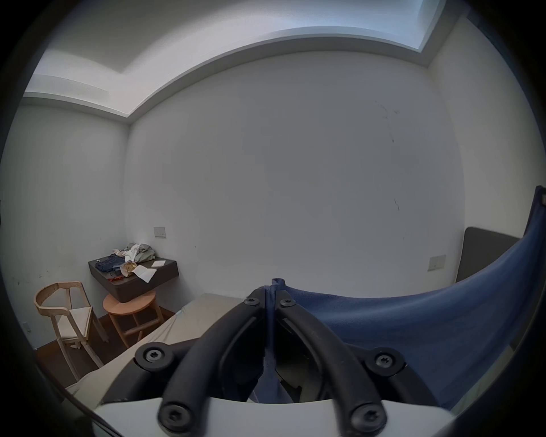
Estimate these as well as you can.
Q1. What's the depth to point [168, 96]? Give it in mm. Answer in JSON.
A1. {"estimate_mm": 1105}

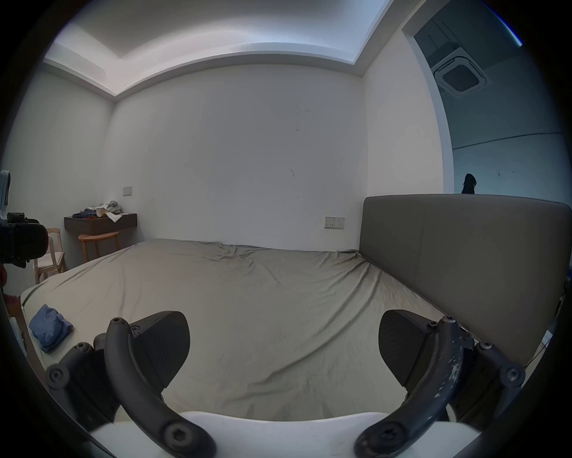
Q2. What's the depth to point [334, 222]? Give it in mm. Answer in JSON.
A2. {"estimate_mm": 1422}

